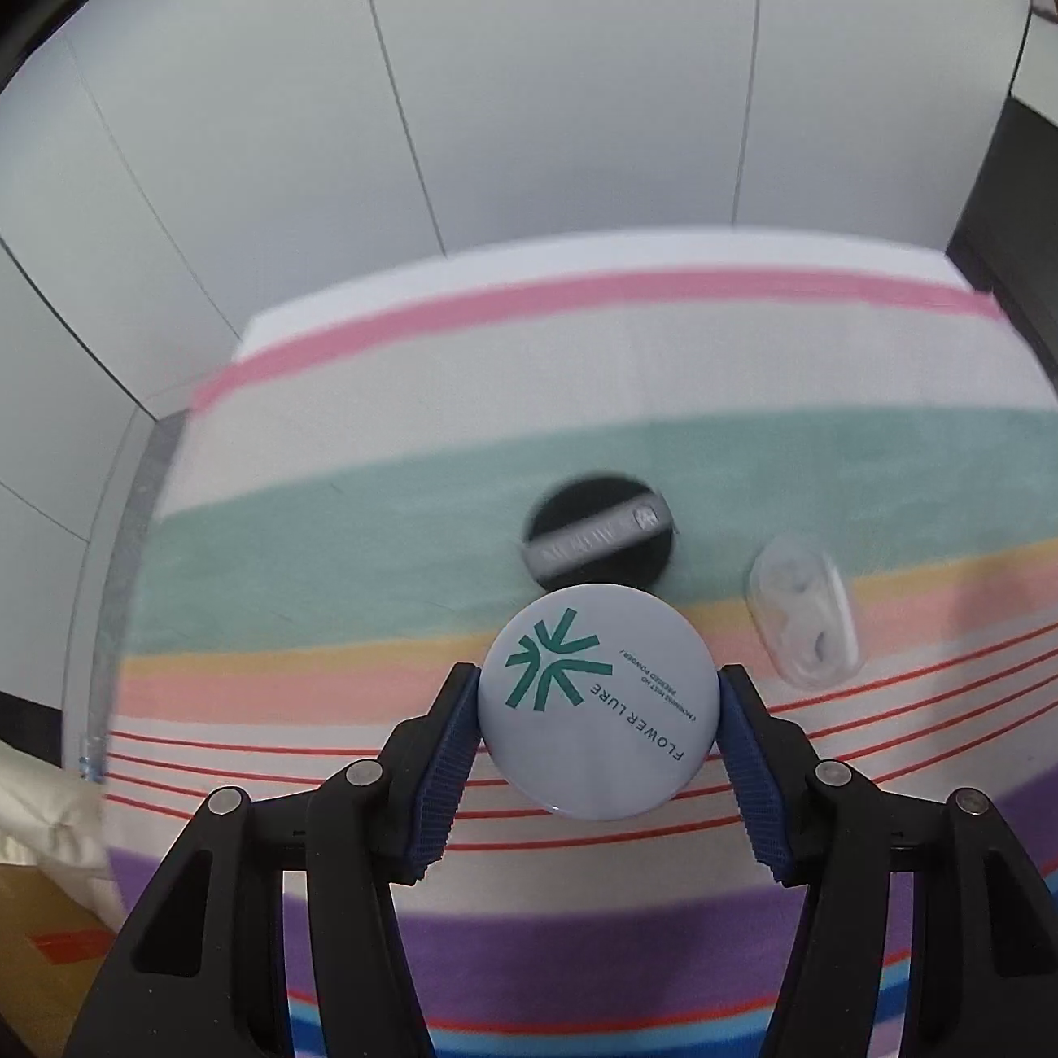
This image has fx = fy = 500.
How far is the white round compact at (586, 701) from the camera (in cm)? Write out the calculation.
Physical size ≈ 5.4 cm
Edge pixels: (478, 701), (719, 701)
Size in pixels = 719 − 478 = 241 px
Distance = focal length × physical size ÷ size in pixels = 500 × 5.4 ÷ 241 = 11.2 cm
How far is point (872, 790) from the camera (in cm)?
6.8
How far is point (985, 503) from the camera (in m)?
0.20
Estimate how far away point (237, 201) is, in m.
0.49
